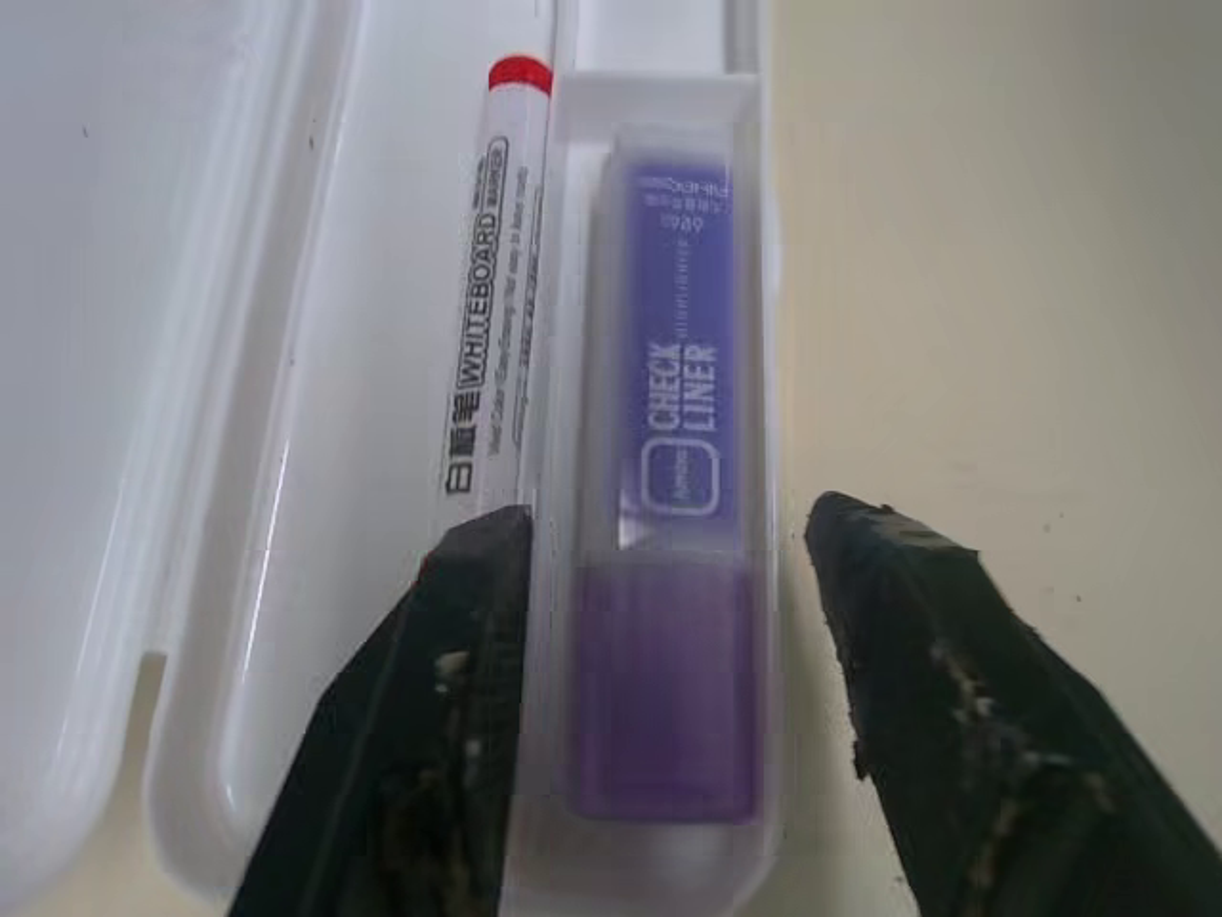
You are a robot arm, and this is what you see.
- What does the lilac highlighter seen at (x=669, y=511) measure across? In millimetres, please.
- 25 mm
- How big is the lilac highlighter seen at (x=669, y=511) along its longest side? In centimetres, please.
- 10.4 cm
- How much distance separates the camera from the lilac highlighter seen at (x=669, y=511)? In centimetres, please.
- 10.6 cm
